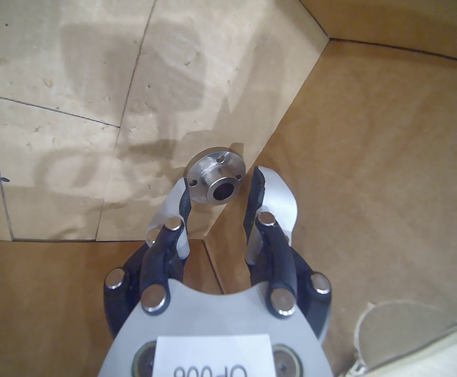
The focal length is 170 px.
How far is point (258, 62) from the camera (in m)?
0.112
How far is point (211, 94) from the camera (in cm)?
11.2
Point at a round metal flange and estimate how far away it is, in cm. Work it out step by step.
Location: (215, 174)
Edge pixels: (207, 149), (224, 203)
Size in the image = sqrt((224 - 207)^2 + (203 - 149)^2) = 57 px
Physical size: about 5.0 cm
Depth = focal length * physical size / size in the image = 170 * 5.0 / 57 = 14.9 cm
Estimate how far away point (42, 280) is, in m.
0.109
